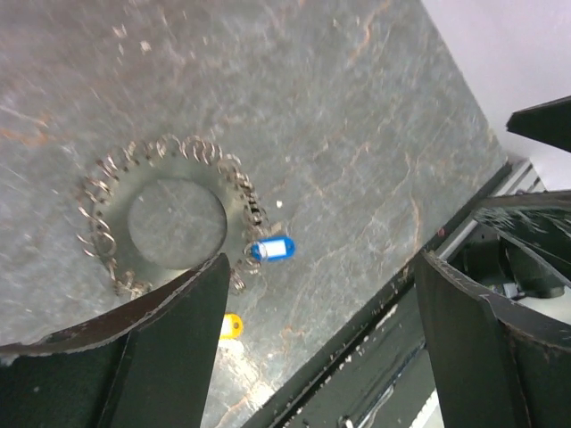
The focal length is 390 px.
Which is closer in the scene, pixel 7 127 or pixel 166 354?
pixel 166 354

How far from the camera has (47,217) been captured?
0.32 metres

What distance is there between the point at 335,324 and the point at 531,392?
36.4cm

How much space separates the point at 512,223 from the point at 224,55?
0.36 m

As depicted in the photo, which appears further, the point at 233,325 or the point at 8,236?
the point at 233,325

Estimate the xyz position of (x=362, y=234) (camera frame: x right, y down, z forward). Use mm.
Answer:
(95, 25, 462)

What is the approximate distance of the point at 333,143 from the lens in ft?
1.56

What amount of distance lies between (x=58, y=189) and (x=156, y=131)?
9.7 cm

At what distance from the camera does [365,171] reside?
489mm

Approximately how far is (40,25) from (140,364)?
380 mm

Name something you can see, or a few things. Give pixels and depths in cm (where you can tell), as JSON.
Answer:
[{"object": "yellow key", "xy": [229, 327]}, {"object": "blue key", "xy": [271, 249], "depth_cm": 39.5}]

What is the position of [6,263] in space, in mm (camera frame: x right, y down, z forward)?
(-202, 36, 302)

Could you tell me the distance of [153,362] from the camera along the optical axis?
0.09 metres

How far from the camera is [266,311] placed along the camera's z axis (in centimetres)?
38.2

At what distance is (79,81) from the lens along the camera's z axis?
0.36 meters

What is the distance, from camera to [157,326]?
0.289 feet

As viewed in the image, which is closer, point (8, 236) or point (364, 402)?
point (8, 236)

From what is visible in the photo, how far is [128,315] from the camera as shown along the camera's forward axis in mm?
91
